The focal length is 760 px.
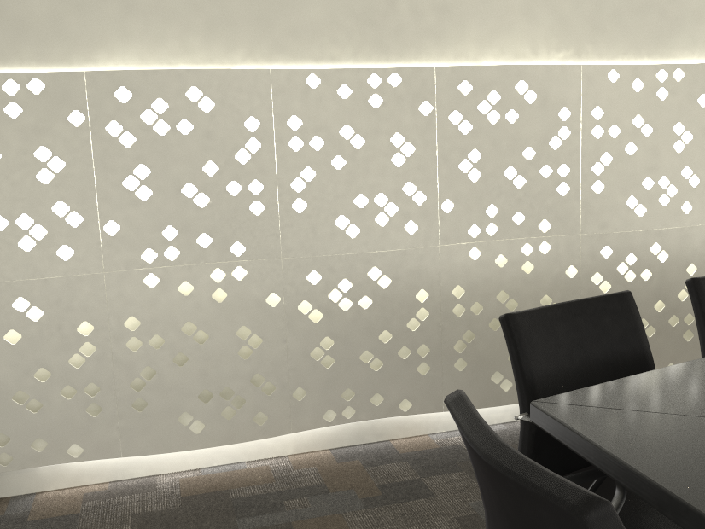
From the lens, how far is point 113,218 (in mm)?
2516

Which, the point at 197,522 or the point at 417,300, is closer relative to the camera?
the point at 197,522

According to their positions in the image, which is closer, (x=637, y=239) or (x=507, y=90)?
(x=507, y=90)

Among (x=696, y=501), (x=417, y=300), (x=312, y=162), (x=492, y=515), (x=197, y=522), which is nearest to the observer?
(x=696, y=501)

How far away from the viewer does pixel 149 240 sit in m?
2.57

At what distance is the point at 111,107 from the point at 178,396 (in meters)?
1.00

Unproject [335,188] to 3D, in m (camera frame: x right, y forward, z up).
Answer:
(-0.06, 2.68, 0.27)

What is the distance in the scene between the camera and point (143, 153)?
2.50m

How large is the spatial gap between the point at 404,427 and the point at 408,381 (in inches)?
8.2

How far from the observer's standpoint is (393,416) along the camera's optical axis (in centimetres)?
290

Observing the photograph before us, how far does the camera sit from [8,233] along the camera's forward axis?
2.43 m

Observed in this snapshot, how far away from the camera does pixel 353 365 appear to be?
281cm

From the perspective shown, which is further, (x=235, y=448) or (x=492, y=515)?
(x=235, y=448)

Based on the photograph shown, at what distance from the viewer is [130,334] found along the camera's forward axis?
2.58 m

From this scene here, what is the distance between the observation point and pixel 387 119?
2714mm

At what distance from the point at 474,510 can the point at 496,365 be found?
719 mm

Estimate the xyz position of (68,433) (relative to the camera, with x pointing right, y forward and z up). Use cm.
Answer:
(-96, 259, -57)

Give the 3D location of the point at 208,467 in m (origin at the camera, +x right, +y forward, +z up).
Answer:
(-0.52, 2.77, -0.74)

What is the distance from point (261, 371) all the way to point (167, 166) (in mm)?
787

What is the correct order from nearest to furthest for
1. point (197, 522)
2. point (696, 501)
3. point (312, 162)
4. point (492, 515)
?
point (696, 501) < point (492, 515) < point (197, 522) < point (312, 162)

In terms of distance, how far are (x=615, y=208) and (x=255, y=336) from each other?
4.90 feet

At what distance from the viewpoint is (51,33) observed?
244 cm

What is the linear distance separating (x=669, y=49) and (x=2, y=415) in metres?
2.83
